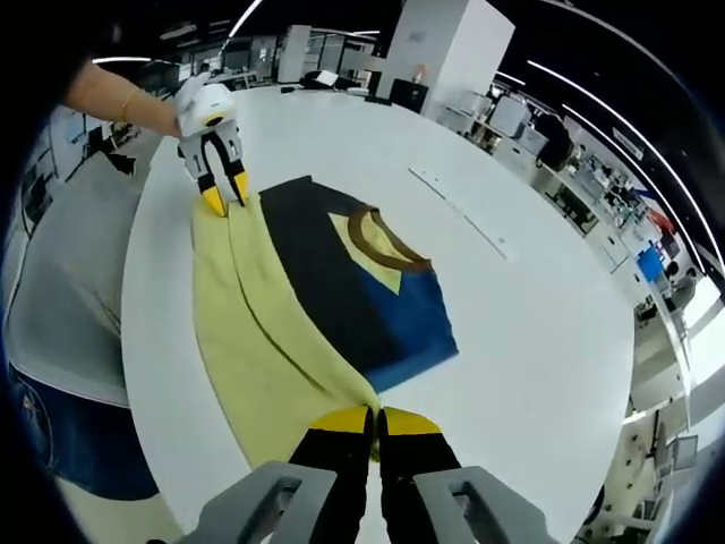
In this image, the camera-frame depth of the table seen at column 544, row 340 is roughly 0.286m.
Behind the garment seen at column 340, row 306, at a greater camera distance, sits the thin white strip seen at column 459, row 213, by 0.171m.
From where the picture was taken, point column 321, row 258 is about 0.274m away.
